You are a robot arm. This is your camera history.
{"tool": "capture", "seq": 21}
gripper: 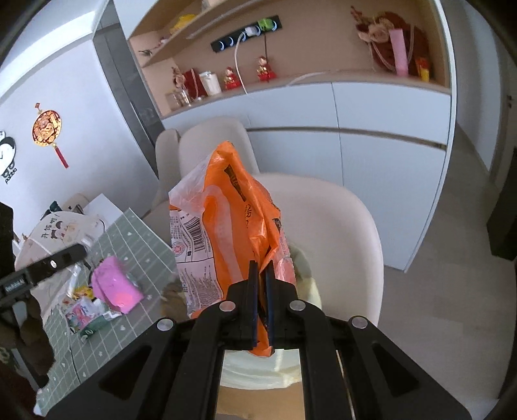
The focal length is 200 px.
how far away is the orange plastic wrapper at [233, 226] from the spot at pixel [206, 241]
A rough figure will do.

About 0.03 meters.

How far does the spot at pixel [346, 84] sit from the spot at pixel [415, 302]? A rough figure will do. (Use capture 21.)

About 1.09 meters.

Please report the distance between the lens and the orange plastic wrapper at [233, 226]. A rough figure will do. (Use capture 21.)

About 0.14 meters.

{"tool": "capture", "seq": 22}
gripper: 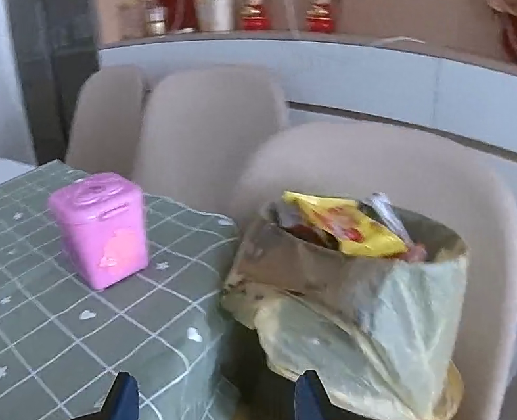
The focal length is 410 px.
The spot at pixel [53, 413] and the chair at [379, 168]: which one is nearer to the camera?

The spot at pixel [53, 413].

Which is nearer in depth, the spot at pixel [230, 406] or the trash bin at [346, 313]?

The trash bin at [346, 313].

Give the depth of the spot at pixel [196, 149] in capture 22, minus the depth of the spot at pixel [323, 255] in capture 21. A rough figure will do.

0.78 meters.

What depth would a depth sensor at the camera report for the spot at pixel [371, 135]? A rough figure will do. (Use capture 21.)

About 0.59 meters.

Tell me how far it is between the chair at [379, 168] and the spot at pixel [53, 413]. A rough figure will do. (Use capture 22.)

About 0.43 meters.

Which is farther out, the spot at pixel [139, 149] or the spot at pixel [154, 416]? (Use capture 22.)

The spot at pixel [139, 149].

